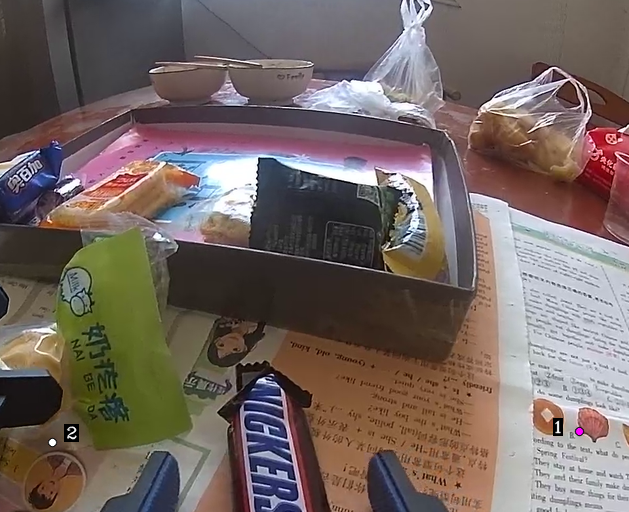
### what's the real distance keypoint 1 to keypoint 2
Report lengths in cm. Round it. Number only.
22

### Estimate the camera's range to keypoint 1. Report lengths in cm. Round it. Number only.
14

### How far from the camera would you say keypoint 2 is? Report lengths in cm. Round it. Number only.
12

